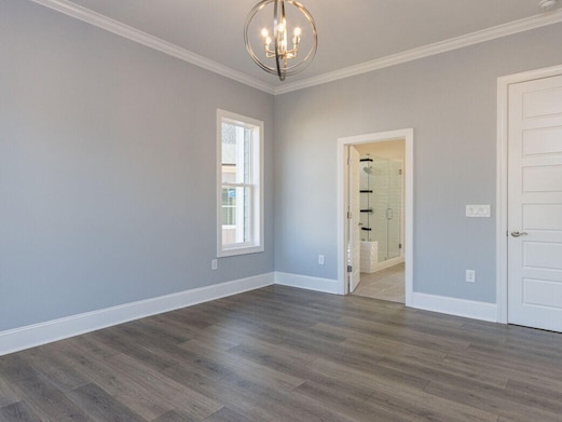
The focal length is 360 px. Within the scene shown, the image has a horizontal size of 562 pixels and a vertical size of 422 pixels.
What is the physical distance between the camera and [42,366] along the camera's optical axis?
256 centimetres

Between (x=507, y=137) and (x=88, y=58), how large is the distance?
408 cm

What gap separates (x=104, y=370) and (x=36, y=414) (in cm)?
55

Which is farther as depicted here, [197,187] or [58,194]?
[197,187]

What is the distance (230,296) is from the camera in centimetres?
462

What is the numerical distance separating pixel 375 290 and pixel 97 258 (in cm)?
354

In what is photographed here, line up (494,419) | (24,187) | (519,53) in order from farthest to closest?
(519,53)
(24,187)
(494,419)

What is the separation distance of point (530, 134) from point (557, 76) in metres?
0.54

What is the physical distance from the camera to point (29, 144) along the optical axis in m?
2.84

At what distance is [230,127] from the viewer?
194 inches

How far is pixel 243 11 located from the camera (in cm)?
322

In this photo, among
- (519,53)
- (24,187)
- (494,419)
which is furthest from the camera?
(519,53)

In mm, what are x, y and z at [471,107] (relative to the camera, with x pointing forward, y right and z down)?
(3876, 1971, -1077)

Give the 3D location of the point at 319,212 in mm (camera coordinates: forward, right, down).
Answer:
(4989, 520, 12)

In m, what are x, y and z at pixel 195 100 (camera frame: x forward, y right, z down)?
(4.21, -1.01, -1.30)

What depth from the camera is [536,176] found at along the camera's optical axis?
3.58 meters

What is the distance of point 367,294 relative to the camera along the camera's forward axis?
489 cm

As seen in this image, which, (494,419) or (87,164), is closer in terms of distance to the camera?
(494,419)

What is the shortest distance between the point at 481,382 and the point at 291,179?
337 cm

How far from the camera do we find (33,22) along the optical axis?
2.84 metres

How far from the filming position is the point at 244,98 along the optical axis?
4.89m

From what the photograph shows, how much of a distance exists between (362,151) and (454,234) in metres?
3.65

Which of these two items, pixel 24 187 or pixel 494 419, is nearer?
pixel 494 419
